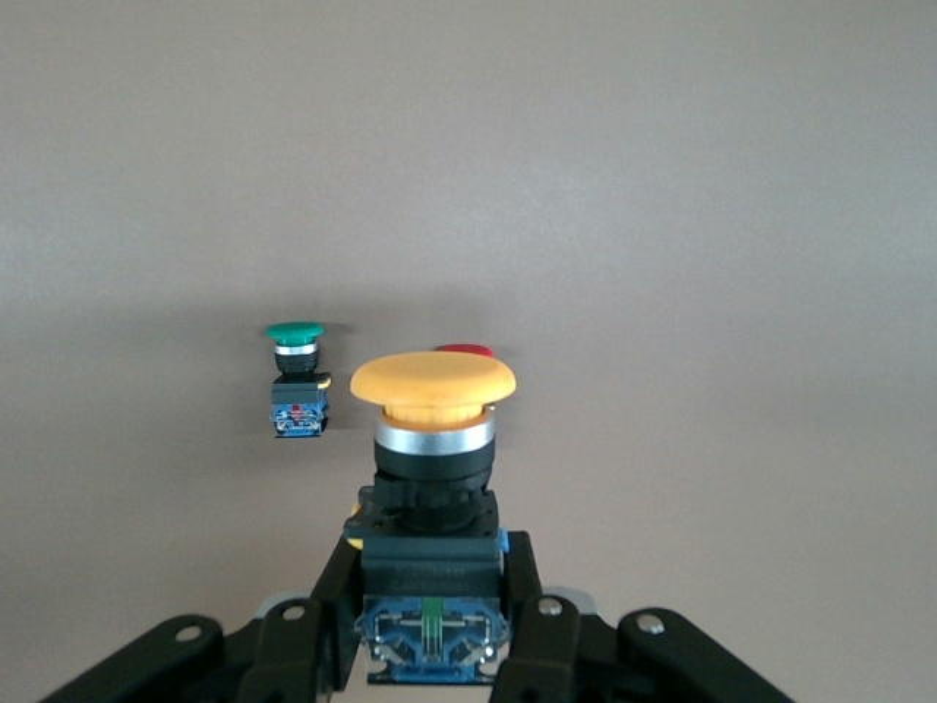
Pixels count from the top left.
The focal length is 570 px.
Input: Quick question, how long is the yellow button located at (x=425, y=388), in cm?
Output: 4.0
